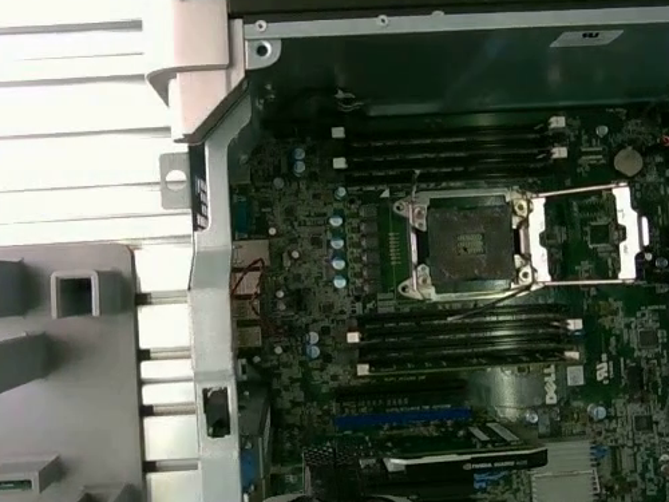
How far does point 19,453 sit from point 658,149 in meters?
0.495

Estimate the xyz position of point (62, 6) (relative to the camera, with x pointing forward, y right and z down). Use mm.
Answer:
(377, -199, -180)

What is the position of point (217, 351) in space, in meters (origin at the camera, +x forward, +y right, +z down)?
(0.207, -0.046, 0.040)

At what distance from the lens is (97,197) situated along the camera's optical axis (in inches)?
14.63

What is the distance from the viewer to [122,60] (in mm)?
378

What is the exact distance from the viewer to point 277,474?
0.351m

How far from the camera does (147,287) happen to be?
1.218 feet

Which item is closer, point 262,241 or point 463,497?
point 262,241

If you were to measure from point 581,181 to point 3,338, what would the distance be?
41.9 cm

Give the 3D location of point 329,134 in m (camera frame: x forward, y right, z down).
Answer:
(0.358, -0.004, -0.078)

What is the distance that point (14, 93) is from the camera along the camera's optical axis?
0.370m

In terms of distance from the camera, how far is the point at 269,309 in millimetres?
353

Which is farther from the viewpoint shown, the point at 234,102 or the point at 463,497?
the point at 463,497

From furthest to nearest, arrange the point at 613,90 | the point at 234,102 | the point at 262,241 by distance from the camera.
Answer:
the point at 613,90, the point at 262,241, the point at 234,102

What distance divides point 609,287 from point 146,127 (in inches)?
13.62

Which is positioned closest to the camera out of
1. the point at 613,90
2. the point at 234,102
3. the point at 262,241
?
the point at 234,102

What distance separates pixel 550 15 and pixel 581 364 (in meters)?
0.245

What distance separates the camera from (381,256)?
36.5 cm

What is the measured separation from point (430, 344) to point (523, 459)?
94 millimetres

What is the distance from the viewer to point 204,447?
0.205 metres

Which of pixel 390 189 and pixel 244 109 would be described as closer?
pixel 244 109

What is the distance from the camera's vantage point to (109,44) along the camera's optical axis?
37.8 centimetres

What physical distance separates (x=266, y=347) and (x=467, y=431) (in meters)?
0.137
